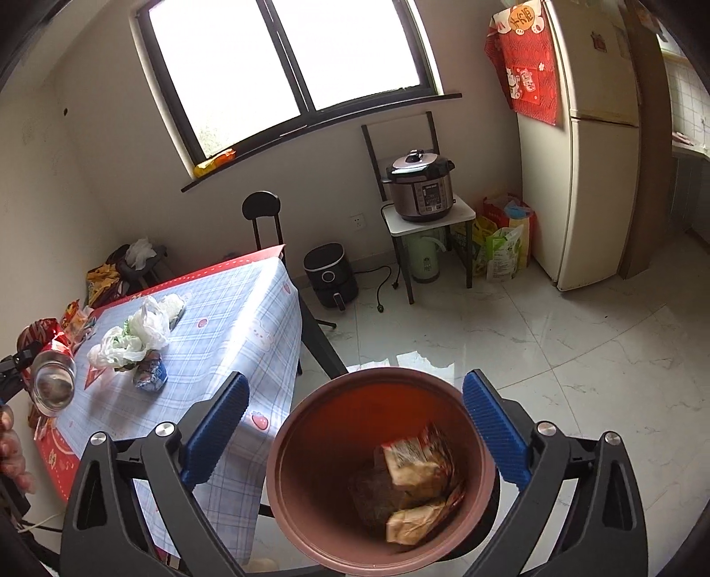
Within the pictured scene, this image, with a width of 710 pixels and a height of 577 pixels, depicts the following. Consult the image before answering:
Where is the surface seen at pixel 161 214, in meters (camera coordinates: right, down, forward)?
(-1.197, -0.505, 1.341)

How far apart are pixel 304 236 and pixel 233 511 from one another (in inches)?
57.56

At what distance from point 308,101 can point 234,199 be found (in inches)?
26.66

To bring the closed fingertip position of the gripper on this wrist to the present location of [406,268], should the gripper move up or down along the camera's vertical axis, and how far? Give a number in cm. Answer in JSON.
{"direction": "up", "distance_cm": 16.5}

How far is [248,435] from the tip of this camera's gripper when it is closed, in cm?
25.5

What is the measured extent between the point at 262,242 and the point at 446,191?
1063 millimetres

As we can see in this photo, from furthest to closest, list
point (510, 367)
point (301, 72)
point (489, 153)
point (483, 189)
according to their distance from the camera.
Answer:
point (483, 189)
point (489, 153)
point (301, 72)
point (510, 367)

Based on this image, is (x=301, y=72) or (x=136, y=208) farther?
(x=136, y=208)

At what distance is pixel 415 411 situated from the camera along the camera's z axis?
0.339 meters

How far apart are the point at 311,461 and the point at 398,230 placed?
98.4cm

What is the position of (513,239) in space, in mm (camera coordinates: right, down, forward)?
(785, -276, 1160)

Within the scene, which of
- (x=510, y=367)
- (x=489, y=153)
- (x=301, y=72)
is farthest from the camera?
(x=489, y=153)

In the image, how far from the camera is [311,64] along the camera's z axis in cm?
103.1

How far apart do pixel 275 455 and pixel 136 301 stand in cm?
88.7

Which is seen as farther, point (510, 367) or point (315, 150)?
point (315, 150)

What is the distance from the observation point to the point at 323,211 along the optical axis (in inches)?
57.60

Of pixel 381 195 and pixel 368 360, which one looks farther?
pixel 381 195

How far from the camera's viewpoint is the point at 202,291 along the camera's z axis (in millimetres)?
616

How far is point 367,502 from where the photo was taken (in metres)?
0.384

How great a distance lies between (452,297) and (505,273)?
32.3 centimetres

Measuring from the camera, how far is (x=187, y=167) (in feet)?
3.974

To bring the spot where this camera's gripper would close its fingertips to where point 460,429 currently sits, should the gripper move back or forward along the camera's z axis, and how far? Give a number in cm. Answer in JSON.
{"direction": "forward", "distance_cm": 14.9}

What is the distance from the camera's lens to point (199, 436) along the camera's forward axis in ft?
0.228

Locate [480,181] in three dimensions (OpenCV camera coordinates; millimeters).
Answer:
(723, -647, 1336)

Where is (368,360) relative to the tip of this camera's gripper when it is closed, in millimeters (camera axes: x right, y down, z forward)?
(64, 259, 1089)

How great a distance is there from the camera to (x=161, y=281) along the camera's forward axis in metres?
1.526

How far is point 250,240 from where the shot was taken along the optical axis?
5.017 ft
